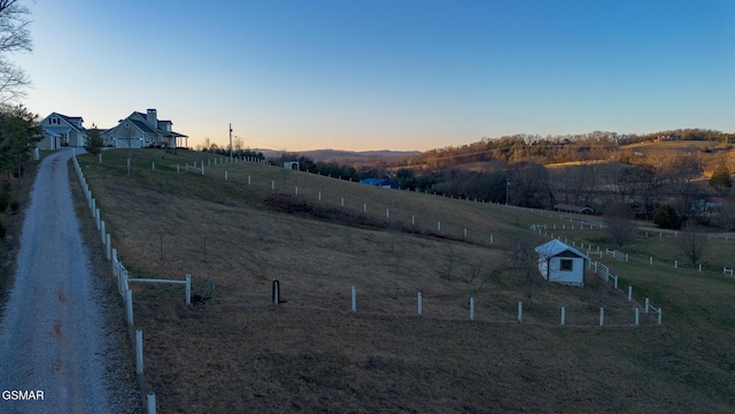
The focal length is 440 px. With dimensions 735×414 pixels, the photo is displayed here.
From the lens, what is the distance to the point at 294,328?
12367 millimetres

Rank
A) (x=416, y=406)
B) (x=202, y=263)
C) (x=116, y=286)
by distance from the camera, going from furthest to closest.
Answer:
1. (x=202, y=263)
2. (x=116, y=286)
3. (x=416, y=406)

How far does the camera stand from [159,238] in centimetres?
2002

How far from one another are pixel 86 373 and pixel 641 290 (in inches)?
1088

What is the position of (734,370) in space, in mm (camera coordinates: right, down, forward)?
(13557, 6047, 16422)

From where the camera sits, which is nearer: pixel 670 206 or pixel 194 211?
pixel 194 211

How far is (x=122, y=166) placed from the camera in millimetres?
42406

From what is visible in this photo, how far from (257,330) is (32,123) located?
1539 inches

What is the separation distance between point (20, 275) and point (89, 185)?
18081 mm

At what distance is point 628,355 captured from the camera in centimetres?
1598

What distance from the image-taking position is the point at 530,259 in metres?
23.7

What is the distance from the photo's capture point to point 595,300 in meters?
22.9

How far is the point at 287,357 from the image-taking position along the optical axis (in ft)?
34.5

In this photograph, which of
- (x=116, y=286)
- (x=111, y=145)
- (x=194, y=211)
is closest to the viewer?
(x=116, y=286)

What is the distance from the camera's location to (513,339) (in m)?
15.0

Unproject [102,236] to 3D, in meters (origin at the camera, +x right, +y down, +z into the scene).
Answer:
(-10.42, 1.15, 17.50)

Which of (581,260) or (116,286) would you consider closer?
(116,286)

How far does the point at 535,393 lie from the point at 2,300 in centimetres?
1417

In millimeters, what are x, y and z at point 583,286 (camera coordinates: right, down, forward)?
(12770, 4708, 26219)

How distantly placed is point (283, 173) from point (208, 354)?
46.1 meters

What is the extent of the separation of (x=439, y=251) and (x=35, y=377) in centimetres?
2484

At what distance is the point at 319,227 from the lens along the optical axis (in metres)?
31.6

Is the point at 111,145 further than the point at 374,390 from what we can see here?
Yes
